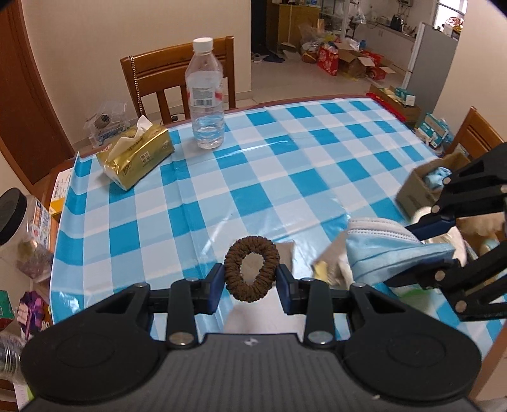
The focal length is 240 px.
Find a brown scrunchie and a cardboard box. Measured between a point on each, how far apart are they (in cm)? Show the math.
Brown scrunchie: pixel (249, 245), depth ≈ 16.7 cm
Cardboard box: pixel (411, 113), depth ≈ 142.2 cm
Gap across the image ≈ 150.6 cm
Depth gap = 142.2 − 16.7 = 125.5 cm
Distance = √(gap across the image² + depth gap²) = √(150.6² + 125.5²) = 196.0 cm
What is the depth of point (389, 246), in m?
0.145
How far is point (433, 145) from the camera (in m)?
1.264
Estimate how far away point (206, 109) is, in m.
0.377
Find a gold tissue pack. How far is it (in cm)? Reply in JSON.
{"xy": [127, 159], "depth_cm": 37.2}
